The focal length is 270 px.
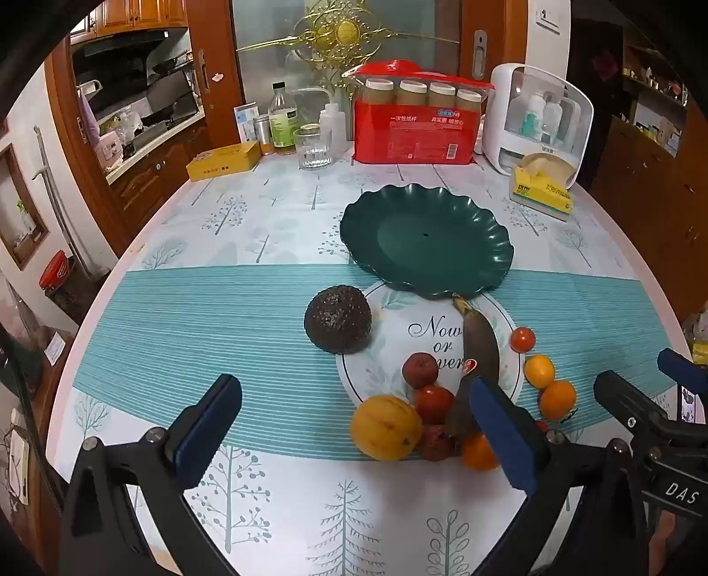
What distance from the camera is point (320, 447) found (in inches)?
8.11

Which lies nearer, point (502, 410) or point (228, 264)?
point (502, 410)

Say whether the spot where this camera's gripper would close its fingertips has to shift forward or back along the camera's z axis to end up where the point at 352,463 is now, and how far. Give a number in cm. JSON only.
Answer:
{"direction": "forward", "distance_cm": 6.6}

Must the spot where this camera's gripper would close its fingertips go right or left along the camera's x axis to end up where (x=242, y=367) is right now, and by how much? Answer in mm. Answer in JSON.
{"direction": "left", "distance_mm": 111}

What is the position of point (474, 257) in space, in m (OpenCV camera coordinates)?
(0.165, -0.057, 0.338)

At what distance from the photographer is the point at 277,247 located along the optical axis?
37.1cm

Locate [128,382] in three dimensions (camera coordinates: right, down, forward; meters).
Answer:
(-0.273, 0.100, 0.236)

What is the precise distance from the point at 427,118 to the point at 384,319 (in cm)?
43.7

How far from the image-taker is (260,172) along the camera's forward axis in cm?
54.9

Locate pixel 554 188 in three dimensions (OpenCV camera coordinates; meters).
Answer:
(0.402, -0.223, 0.395)

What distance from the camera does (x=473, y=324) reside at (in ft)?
0.81

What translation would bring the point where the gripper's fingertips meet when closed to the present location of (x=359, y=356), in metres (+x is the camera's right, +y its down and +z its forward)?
(0.008, 0.020, 0.131)

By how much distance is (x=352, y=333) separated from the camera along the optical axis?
0.752 ft

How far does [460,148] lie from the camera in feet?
1.69

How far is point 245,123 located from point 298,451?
761mm

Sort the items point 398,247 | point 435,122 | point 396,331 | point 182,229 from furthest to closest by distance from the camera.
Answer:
point 435,122
point 182,229
point 398,247
point 396,331

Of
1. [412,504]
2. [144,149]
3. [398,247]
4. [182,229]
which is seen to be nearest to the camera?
[412,504]

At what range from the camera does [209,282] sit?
0.33 m

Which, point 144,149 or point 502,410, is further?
point 144,149

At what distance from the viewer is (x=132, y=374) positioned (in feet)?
0.80

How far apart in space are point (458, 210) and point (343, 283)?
23.4 centimetres

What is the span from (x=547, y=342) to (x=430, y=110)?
0.47 m

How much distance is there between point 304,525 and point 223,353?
0.19 m

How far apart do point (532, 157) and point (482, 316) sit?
1.271 ft

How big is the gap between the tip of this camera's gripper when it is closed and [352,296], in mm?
116

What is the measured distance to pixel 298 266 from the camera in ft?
1.13

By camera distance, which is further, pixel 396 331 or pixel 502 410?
pixel 396 331
